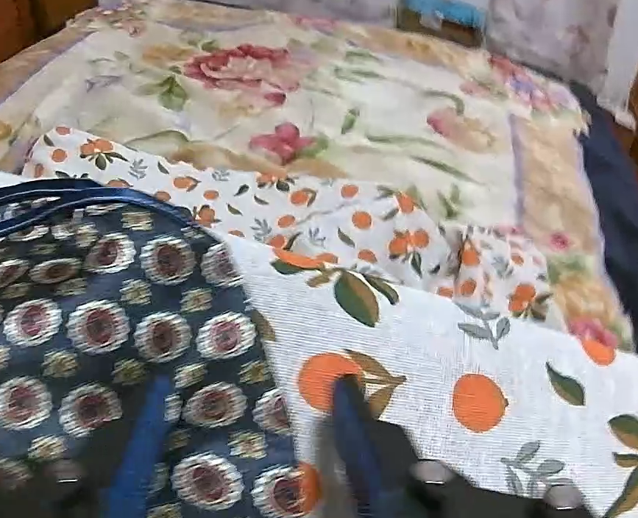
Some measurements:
The spot at (x=527, y=126) — depth, in mm? No need to be exact. Tell me briefly.
Answer: About 684 mm from the camera.
From the camera, how far is the spot at (x=436, y=64), in mm? No need to be exact. Tell me briefly.
Answer: Close to 729 mm.
Along the viewing direction, how far away is the spot at (x=608, y=116), in mm? No need to be exact. Tell me briefly.
Answer: The camera is 780 mm from the spot at (x=608, y=116).
Which is the more faraway one, the spot at (x=269, y=467) or the spot at (x=501, y=72)? Tell me briefly.
Answer: The spot at (x=501, y=72), by depth.
Find out if the spot at (x=584, y=158) is farther than 1300 mm from the camera
Answer: No
